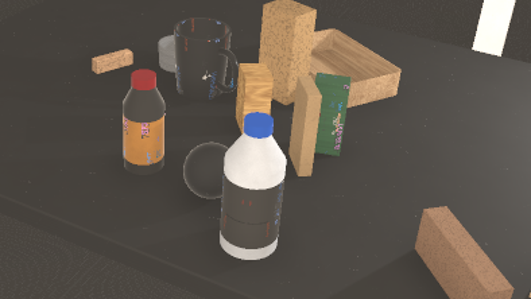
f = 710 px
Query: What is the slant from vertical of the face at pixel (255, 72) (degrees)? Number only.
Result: 89
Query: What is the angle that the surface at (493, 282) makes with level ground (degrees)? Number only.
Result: 0
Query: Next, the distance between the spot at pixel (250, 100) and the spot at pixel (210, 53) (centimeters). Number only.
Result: 10.6
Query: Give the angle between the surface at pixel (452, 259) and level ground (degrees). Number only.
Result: 89
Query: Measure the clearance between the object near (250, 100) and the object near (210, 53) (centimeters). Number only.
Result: 1.8
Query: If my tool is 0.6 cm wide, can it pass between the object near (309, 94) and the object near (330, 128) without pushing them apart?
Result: Yes.
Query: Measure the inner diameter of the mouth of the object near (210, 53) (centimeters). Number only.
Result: 7.6
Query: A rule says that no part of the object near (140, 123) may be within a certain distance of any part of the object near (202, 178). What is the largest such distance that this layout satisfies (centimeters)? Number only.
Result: 4.4
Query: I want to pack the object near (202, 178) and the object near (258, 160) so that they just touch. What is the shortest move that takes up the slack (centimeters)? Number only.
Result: 2.9
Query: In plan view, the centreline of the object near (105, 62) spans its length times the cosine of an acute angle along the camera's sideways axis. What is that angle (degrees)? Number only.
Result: 41
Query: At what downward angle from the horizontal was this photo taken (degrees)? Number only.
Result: 33
